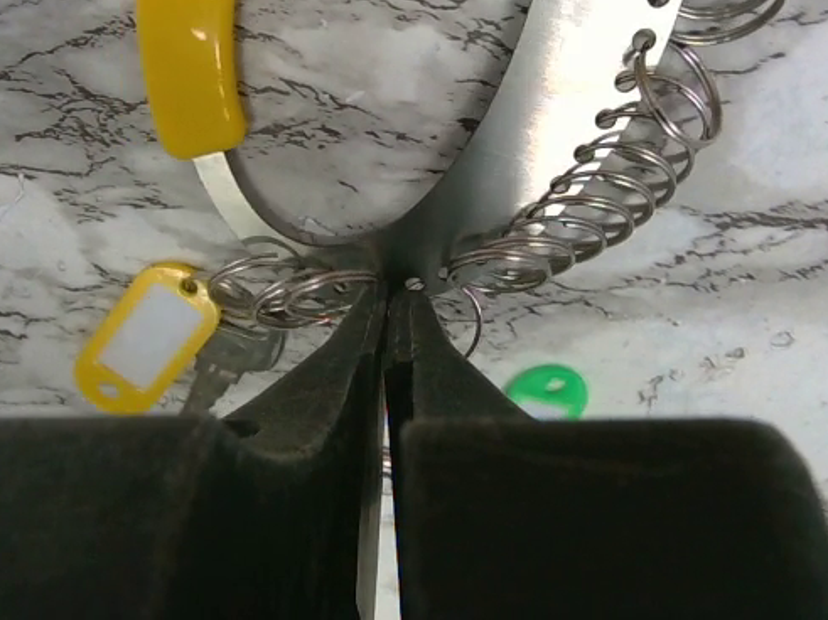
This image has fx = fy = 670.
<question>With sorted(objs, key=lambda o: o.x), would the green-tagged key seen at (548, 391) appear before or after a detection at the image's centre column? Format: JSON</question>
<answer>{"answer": "after"}</answer>
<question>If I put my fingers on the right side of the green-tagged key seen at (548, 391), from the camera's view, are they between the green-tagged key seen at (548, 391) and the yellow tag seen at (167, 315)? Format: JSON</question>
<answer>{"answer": "no"}</answer>
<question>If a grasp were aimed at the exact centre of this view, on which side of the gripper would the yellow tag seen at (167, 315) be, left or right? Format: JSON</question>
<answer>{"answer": "left"}</answer>
